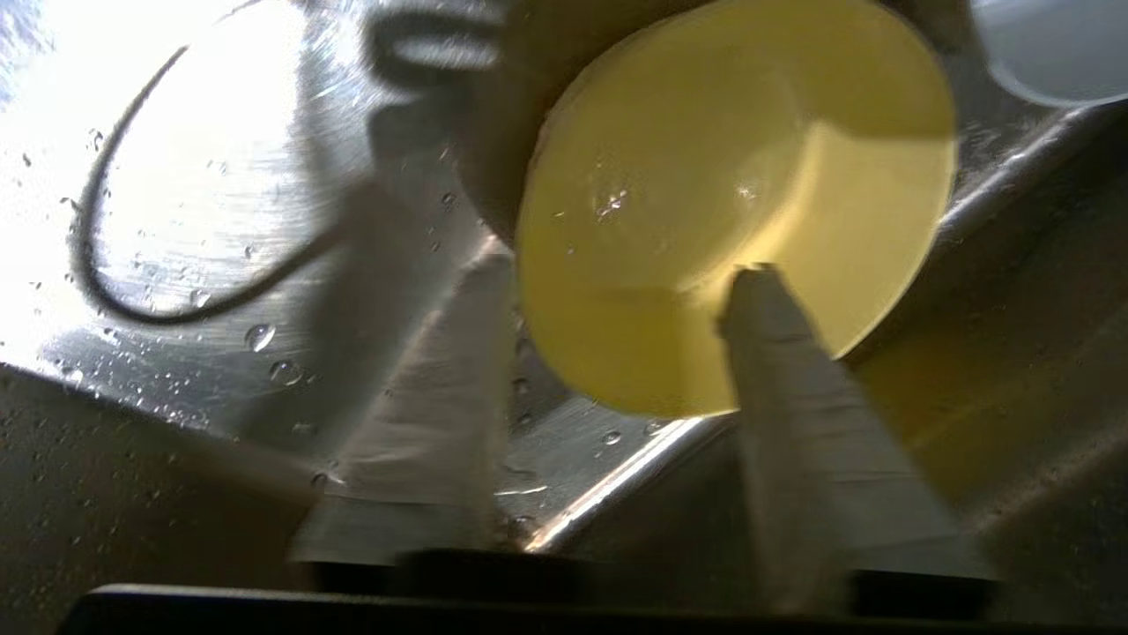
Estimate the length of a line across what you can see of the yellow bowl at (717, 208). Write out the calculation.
True size: about 12.2 cm
Opposite edges: (522, 208), (943, 208)
Size in the image = 943 - 522 = 421 px
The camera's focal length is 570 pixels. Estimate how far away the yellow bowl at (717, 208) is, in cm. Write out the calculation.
Depth = focal length * true size / size in the image = 570 * 12.2 / 421 = 16.5 cm
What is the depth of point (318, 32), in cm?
14.9
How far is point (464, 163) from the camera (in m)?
0.18
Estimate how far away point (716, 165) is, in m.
0.17
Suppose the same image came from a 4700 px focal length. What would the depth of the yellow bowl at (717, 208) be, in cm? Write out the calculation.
Depth = focal length * true size / size in the image = 4700 * 12.2 / 421 = 136.2 cm
